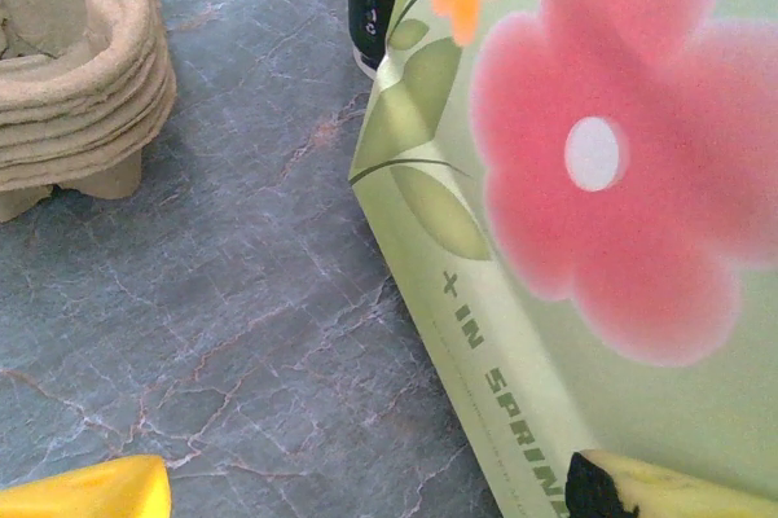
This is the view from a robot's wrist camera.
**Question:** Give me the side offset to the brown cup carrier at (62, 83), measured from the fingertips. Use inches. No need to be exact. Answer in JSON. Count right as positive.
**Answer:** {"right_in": -3}

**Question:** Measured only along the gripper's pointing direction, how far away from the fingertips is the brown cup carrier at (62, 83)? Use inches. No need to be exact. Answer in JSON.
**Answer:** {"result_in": 3}

